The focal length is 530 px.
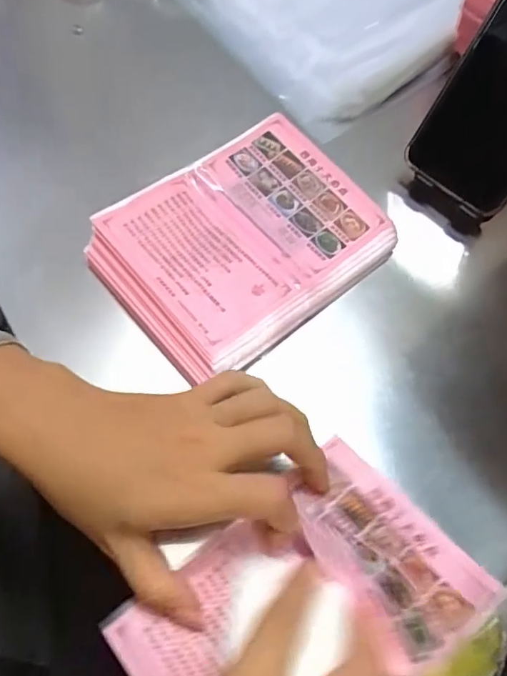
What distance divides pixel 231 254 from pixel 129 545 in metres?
0.180

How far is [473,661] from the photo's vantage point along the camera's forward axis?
0.910 feet

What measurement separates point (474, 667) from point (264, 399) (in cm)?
18.0

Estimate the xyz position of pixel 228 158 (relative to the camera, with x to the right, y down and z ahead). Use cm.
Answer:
(-1.8, -12.6, 37.1)

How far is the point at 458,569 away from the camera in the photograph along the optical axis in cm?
27.1

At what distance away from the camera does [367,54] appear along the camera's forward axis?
0.408 m

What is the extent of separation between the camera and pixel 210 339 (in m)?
0.307

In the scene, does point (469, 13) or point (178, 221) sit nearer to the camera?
point (178, 221)

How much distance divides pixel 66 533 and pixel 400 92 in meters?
0.427

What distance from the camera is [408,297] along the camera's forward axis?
14.85 inches

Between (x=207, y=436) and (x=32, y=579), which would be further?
(x=32, y=579)

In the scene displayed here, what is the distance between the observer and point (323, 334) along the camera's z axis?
369 millimetres

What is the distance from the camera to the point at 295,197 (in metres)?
0.362

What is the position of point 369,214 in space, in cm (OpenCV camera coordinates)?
(7.8, -8.4, 35.7)

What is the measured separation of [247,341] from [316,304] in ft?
0.179

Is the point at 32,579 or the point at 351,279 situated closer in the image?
the point at 351,279

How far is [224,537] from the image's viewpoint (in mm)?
267

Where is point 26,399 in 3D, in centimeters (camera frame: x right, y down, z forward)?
(-10.6, 2.9, 24.8)

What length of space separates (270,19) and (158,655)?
1.582 ft

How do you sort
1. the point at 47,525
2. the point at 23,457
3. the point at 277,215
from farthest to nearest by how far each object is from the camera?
1. the point at 47,525
2. the point at 277,215
3. the point at 23,457

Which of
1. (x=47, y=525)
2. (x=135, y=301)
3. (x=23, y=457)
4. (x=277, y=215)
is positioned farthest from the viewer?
(x=47, y=525)

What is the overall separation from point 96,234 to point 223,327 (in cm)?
10.2

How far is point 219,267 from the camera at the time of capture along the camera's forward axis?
331mm
